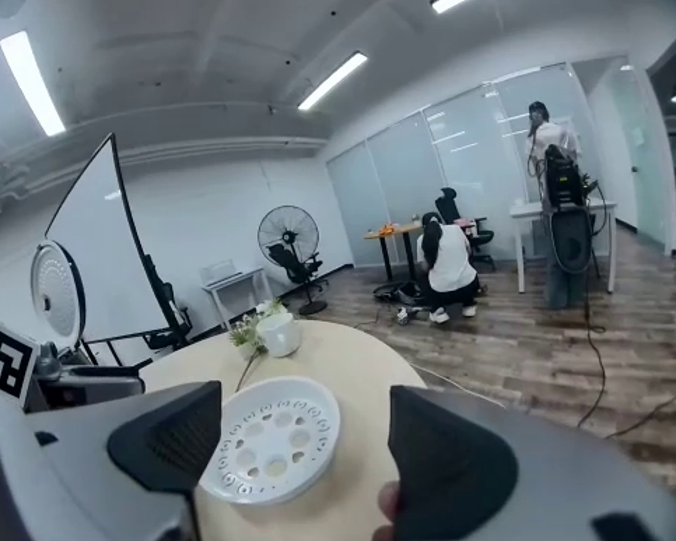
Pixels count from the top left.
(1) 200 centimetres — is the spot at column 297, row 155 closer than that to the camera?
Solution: No.
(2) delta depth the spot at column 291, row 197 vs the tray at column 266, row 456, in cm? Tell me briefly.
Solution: About 364 centimetres further away.
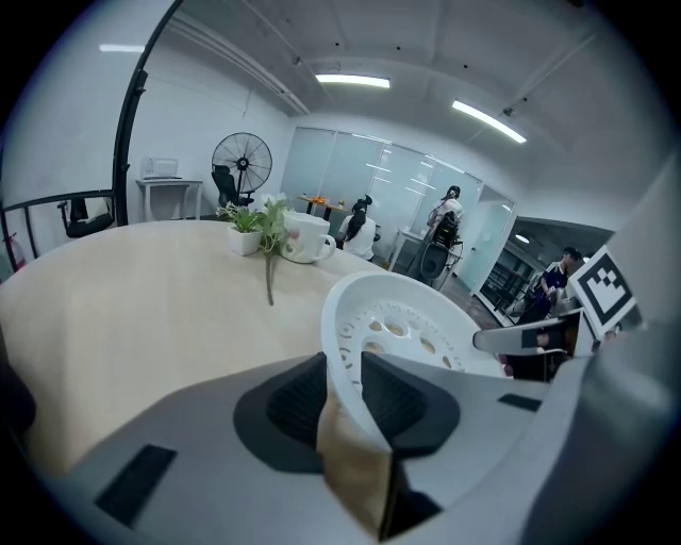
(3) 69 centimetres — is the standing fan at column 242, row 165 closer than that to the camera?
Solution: No.
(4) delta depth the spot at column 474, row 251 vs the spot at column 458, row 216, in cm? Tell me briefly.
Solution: About 173 centimetres further away.
